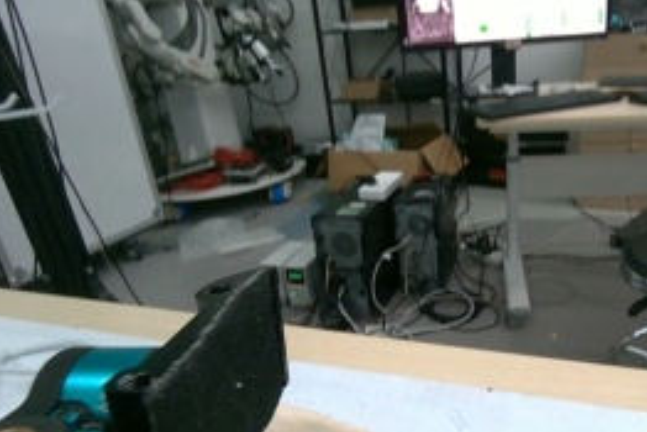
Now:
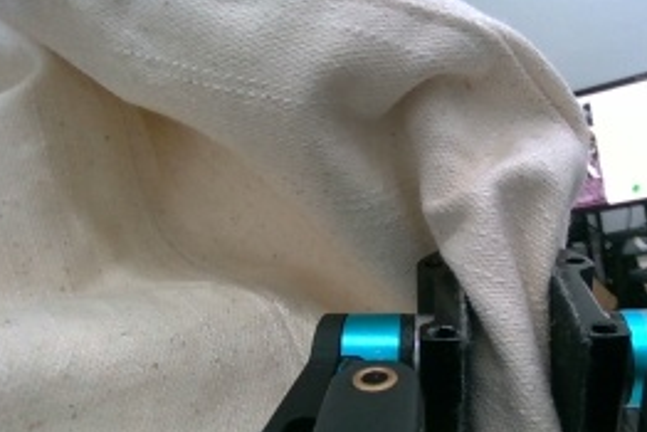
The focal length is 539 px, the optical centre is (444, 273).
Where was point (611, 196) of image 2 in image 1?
[459, 34]
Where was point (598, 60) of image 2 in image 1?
out of view
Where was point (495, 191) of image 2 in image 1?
out of view
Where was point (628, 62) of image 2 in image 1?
out of view
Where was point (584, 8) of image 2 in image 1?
out of view
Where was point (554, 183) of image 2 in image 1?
out of view
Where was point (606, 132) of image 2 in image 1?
out of view
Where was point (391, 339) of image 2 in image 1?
out of view
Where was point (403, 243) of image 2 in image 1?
out of view
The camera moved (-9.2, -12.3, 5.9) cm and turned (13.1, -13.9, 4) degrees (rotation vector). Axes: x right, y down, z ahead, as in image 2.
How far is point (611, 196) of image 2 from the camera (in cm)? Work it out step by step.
In image 1: (459, 34)
Lens distortion: small
With the camera's turn undone = (459, 34) rotated by (-13.1, 13.9, -4) degrees = (576, 160)
Parallax in y = 160 - 196 = -36 px
Pixels from centre = 160 - 273 = -113 px
Depth = (focal length * move down - pixels from centre * move ahead) / parallax = (539 * (-12.3) - (-113) * 5.9) / (-36) = (-6629.7 - (-666.7)) / (-36) = -5963 / (-36) = 165.6 cm
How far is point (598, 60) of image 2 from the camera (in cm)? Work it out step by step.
In image 1: out of view, so can't triangulate
Depth ~ 243.8 cm
